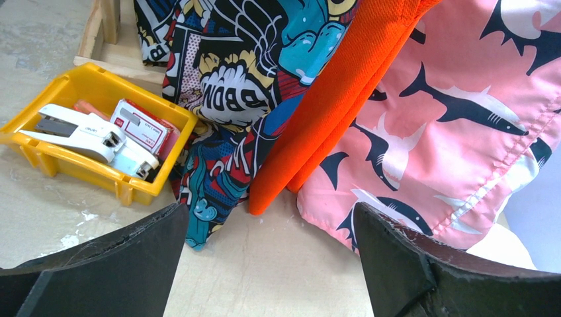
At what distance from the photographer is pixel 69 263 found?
0.229ft

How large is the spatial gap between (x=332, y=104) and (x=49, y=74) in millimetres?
393

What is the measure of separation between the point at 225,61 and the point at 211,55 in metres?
0.025

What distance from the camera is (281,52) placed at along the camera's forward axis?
0.621ft

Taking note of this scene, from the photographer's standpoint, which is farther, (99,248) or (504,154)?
(504,154)

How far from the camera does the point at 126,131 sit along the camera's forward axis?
0.346m

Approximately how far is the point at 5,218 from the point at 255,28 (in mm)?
329

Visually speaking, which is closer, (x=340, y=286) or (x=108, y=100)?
(x=108, y=100)

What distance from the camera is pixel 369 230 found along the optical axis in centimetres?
12.1

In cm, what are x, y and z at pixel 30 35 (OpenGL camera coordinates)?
(-35.7, 17.6, -39.5)

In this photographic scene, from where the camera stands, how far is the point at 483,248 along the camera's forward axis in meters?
0.617

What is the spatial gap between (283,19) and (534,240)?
87.9 centimetres

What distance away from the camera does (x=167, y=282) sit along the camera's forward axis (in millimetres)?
121

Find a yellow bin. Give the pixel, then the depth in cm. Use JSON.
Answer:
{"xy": [86, 159], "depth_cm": 28.8}

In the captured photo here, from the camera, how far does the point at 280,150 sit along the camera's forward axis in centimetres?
32.3

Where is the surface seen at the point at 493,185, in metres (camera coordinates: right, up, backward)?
(0.198, -0.023, -0.267)

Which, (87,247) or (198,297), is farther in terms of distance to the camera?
(198,297)

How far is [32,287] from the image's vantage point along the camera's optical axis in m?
0.056
